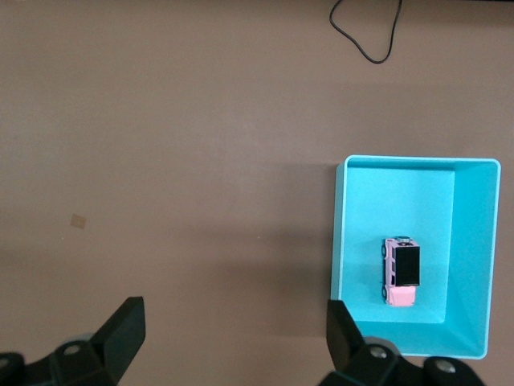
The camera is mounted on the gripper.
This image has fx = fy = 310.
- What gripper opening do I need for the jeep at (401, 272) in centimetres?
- It's about 6.0 cm across.
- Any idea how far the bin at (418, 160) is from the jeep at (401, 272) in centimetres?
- ~19.7 cm
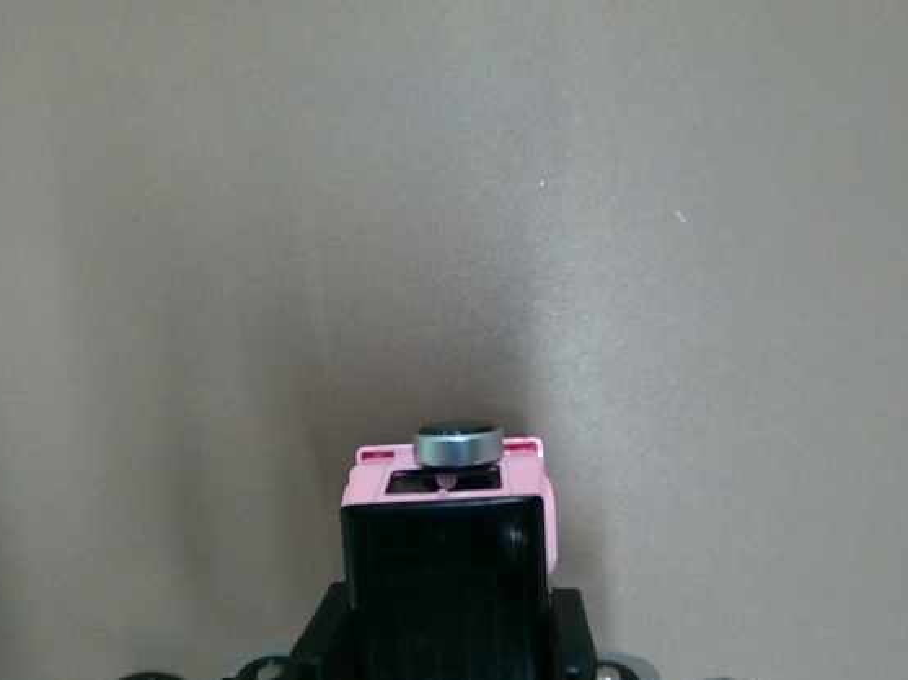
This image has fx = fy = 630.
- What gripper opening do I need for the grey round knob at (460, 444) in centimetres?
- It's about 1.0 cm across.
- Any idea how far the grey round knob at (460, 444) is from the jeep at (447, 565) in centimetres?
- ~2.7 cm
